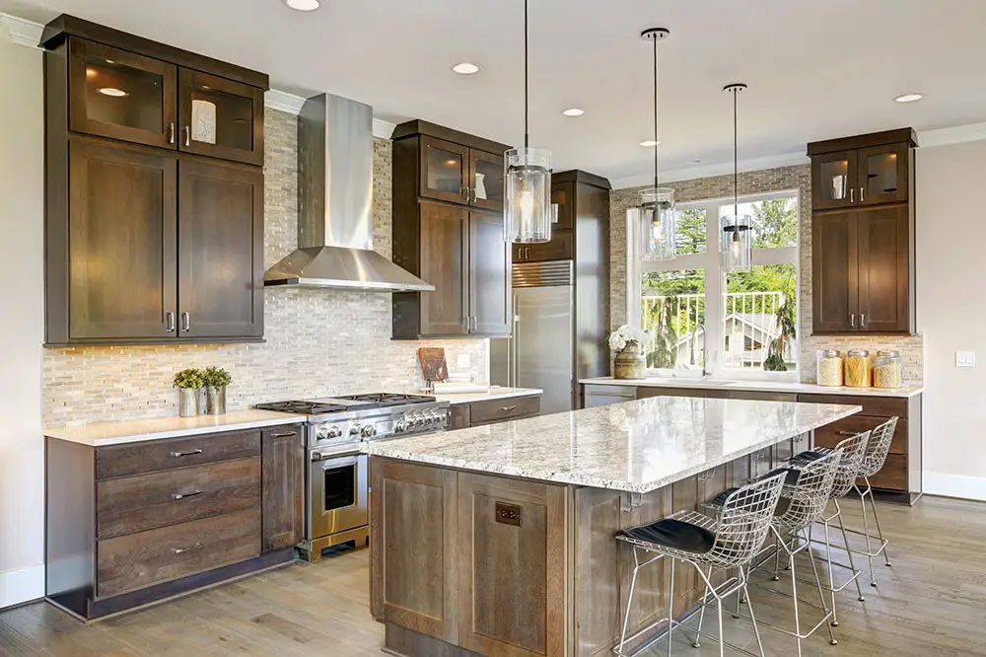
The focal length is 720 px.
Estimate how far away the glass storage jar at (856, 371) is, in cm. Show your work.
Edge pixels: (858, 349), (858, 387)
Real size ≈ 30.6 cm
Size in the image = 387 − 349 = 38 px
Depth = focal length × real size / size in the image = 720 × 30.6 / 38 = 579.8 cm
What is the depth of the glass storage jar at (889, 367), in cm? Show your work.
Edge pixels: (888, 351), (888, 388)
Real size ≈ 30.0 cm
Size in the image = 388 − 351 = 37 px
Depth = focal length × real size / size in the image = 720 × 30.0 / 37 = 583.8 cm
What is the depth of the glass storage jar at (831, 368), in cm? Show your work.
Edge pixels: (829, 349), (829, 386)
Real size ≈ 30.4 cm
Size in the image = 386 − 349 = 37 px
Depth = focal length × real size / size in the image = 720 × 30.4 / 37 = 591.6 cm
